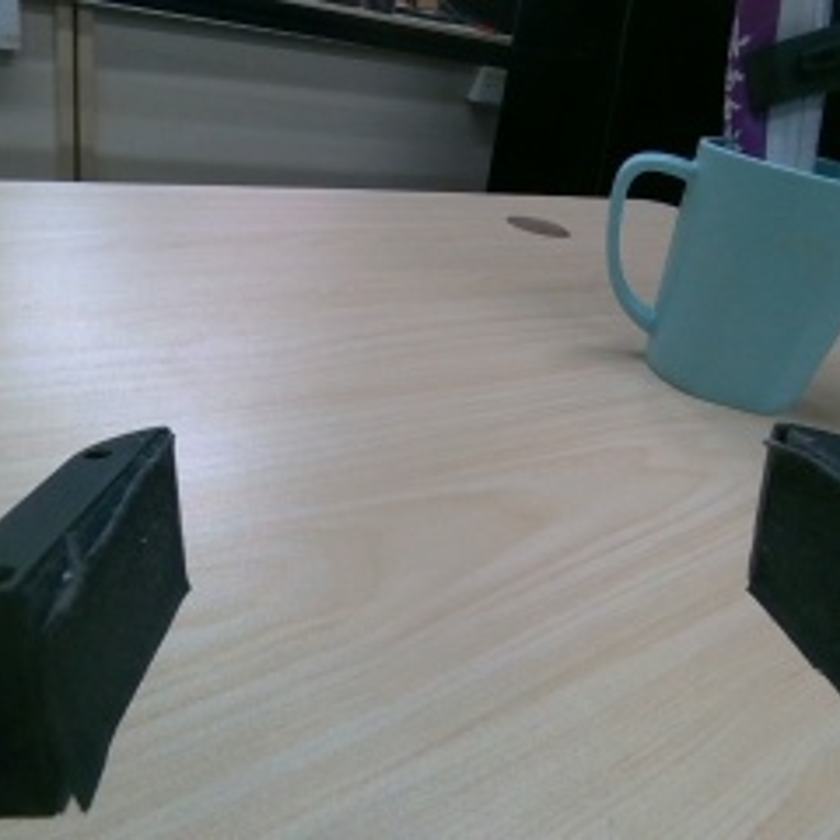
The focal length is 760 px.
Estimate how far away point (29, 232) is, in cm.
36.2
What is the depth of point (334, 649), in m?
0.175
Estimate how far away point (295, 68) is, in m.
1.491
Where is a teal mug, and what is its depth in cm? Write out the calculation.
Location: (785, 232)
Opposite edges: (713, 401), (772, 167)
Size in pixels = √((772 − 713)² + (401 − 167)²) = 241 px
True size ≈ 9.9 cm
Depth = focal length × true size ÷ size in pixels = 760 × 9.9 ÷ 241 = 31.2 cm
